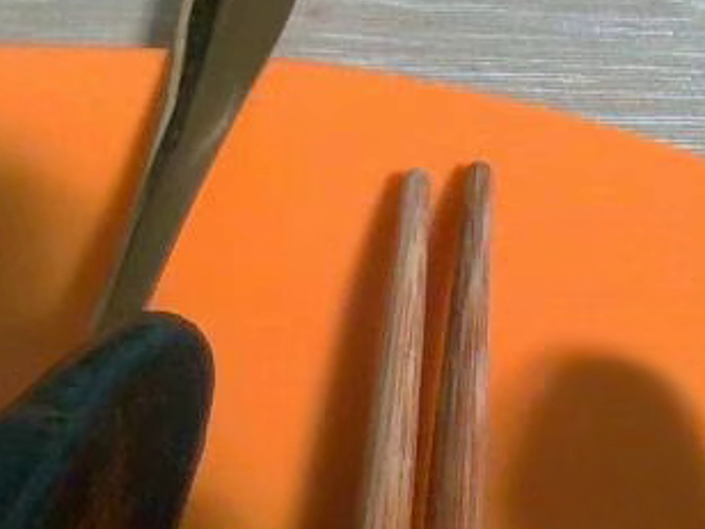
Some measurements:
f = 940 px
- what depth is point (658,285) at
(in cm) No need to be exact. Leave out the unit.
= 13
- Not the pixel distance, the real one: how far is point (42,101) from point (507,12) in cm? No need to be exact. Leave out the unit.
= 10
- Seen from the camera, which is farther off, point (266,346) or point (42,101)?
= point (42,101)
